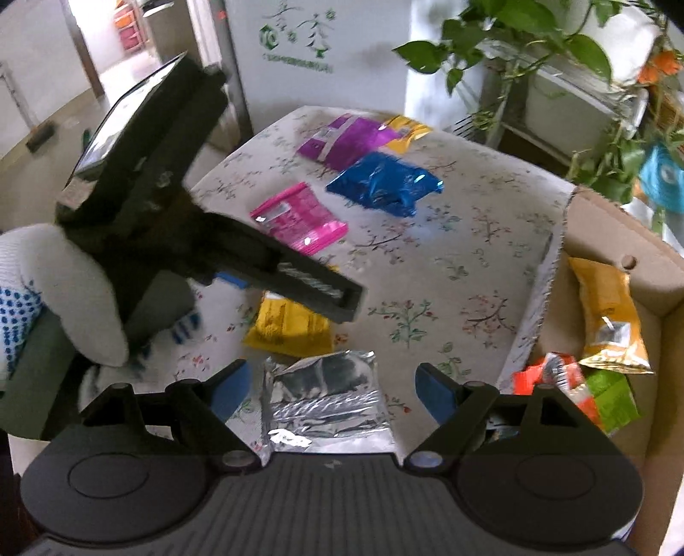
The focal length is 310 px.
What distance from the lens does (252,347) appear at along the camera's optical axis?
24.5 centimetres

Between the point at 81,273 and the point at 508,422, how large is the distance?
152 mm

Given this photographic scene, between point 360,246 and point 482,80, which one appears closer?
point 360,246

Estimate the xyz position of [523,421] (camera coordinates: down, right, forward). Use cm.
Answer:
(3.2, 4.7, 6.3)

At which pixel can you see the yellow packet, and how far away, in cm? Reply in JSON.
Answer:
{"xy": [290, 329], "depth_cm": 23.6}

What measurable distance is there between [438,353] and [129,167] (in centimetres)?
23.2

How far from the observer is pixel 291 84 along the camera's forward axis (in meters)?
0.545

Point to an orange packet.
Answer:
(606,308)

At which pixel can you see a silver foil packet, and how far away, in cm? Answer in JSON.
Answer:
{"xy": [324, 397], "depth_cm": 19.7}

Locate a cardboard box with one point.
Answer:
[619, 239]

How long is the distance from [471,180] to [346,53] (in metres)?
0.284

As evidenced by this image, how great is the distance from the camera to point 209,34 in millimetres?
549

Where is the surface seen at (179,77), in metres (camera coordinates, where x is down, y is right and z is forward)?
(-0.077, -0.055, 0.085)

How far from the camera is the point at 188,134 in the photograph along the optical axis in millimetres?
96

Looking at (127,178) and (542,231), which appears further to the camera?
(542,231)

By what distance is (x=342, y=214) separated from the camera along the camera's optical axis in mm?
316

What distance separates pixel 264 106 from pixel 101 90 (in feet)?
8.051

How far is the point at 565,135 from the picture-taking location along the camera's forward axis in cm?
44.2

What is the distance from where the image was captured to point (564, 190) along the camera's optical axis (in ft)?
1.148

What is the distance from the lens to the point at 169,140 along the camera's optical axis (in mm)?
91
